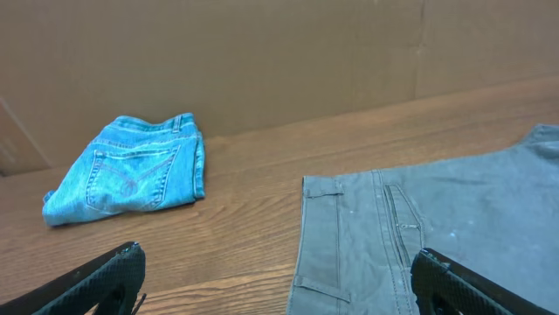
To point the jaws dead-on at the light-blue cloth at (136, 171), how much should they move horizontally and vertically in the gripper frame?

Left by 231 mm and down by 145 mm.

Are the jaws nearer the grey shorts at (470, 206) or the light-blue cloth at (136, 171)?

The grey shorts.

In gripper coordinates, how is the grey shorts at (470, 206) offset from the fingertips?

Right by 225 mm, down by 127 mm and forward by 205 mm.

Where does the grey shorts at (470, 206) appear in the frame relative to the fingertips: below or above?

Above.

